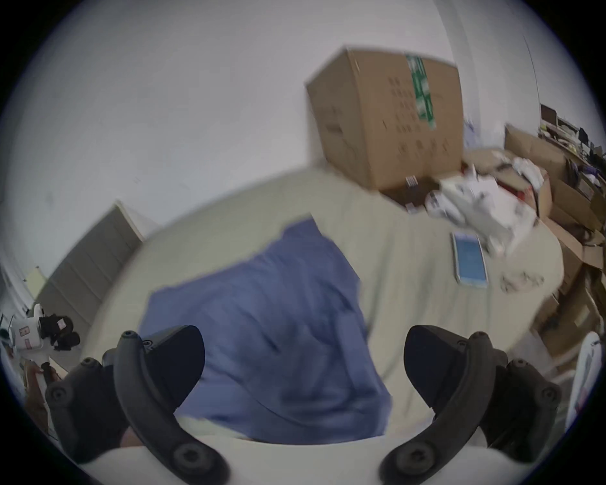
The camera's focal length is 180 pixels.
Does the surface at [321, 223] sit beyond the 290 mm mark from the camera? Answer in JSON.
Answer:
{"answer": true}
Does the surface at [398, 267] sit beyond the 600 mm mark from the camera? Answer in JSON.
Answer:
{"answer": false}
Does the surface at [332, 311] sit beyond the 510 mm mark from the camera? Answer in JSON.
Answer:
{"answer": false}
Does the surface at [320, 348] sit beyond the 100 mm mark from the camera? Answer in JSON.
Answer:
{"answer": true}
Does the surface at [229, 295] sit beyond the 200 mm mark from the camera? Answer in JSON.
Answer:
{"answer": true}
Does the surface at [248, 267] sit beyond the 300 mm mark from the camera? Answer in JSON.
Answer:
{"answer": true}
